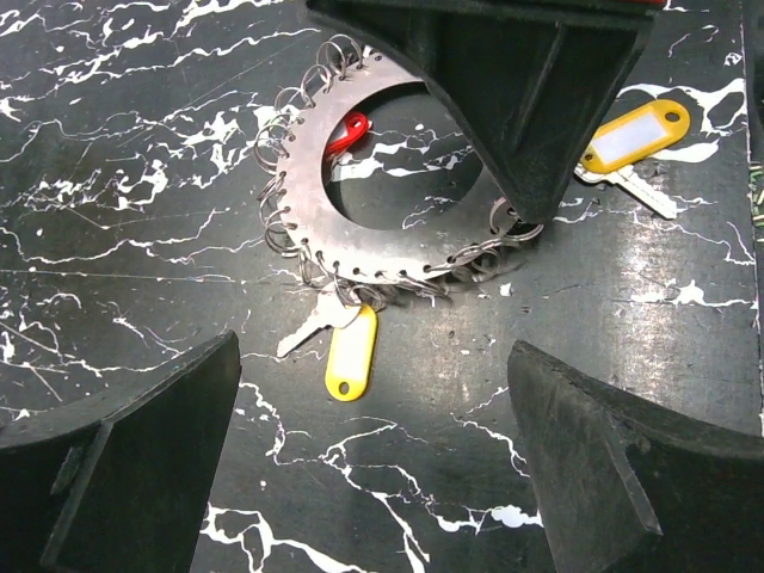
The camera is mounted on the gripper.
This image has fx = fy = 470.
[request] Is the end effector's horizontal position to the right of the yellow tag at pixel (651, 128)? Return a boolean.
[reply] False
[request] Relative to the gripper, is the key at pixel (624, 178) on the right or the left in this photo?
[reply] Right.
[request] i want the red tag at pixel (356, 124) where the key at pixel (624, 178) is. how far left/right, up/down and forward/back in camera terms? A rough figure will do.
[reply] Right 12 cm, down 4 cm, back 5 cm.
